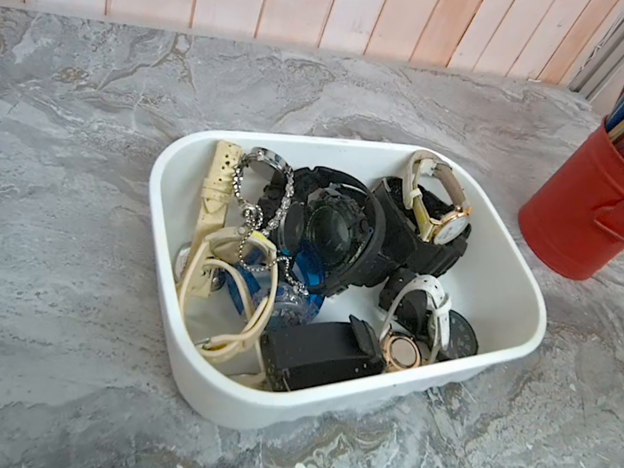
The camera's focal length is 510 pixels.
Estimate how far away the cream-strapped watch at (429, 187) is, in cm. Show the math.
Actual size ≈ 6.7 cm
Edges: (413, 153), (453, 239)
Size in the image = √((453 − 413)² + (239 − 153)²) = 95 px
Distance from the camera = focal length × actual size / size in the image = 510 × 6.7 / 95 = 36.0 cm
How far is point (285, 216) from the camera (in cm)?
30.0
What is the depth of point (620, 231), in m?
0.42
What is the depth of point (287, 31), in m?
0.53
